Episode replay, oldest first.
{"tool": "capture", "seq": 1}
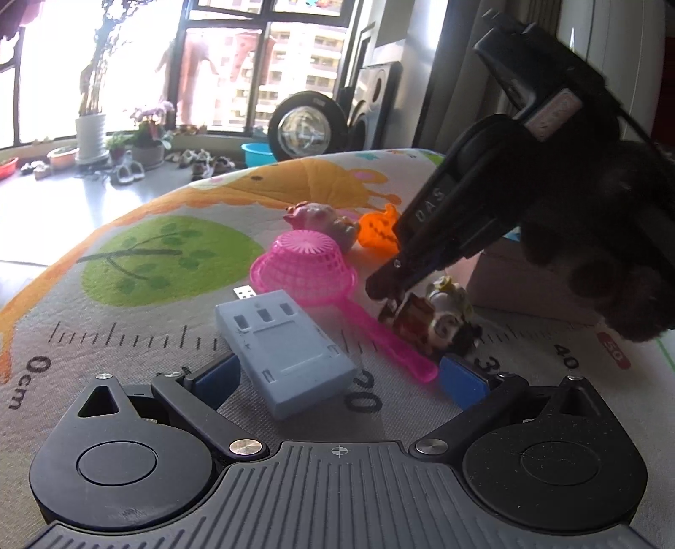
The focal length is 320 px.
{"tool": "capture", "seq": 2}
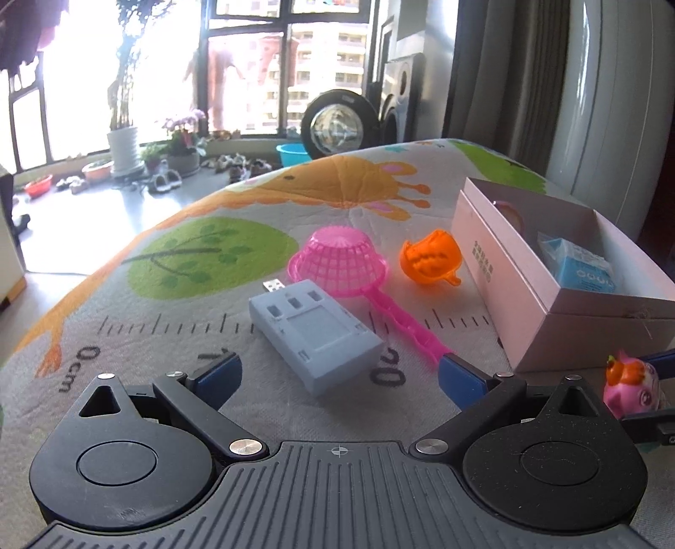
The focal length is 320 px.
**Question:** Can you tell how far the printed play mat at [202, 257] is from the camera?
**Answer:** about 26.6 centimetres

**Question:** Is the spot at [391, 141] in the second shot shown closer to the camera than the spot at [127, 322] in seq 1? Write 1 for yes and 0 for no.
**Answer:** 0

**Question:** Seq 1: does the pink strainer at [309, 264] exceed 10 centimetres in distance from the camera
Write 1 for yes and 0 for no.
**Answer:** 1

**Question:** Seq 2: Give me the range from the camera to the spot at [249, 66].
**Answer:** about 207.1 centimetres

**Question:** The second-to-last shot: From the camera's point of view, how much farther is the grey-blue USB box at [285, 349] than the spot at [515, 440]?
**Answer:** about 10.4 centimetres

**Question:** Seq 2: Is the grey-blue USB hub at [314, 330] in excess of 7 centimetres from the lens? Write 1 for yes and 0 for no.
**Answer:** 1

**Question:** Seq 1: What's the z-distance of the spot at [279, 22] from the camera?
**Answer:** about 178.0 centimetres

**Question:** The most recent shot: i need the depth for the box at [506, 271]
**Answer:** about 20.5 centimetres

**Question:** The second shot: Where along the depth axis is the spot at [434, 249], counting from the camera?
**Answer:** about 25.2 centimetres

